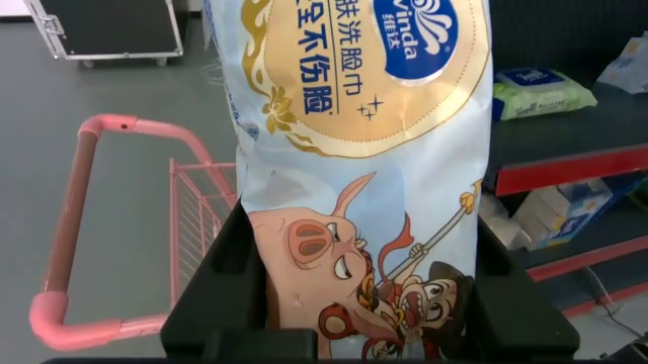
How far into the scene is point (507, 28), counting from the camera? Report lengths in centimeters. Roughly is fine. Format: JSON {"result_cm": 69}
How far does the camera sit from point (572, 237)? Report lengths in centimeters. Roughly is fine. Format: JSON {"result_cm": 94}
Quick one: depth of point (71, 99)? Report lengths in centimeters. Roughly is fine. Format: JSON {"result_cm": 201}
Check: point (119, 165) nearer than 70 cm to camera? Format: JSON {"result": false}
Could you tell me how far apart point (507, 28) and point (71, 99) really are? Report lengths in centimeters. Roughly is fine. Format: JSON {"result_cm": 231}
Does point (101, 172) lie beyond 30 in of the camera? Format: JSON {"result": true}
